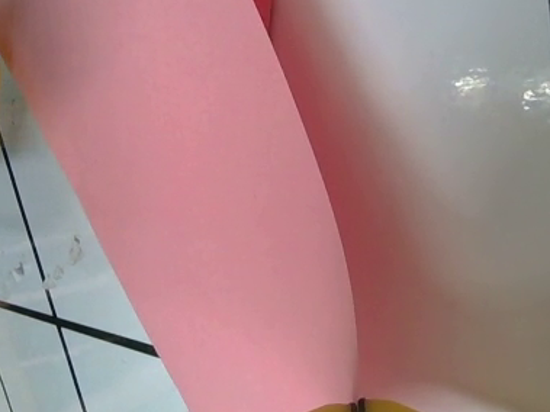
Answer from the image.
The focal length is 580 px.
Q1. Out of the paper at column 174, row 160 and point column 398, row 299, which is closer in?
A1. Point column 398, row 299

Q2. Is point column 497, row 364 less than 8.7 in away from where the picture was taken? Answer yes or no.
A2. Yes

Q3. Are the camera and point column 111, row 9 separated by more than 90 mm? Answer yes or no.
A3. Yes

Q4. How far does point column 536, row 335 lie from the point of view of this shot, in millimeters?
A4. 84 mm

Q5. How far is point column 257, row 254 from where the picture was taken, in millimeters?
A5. 117 mm

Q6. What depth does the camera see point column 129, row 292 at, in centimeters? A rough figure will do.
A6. 17 cm

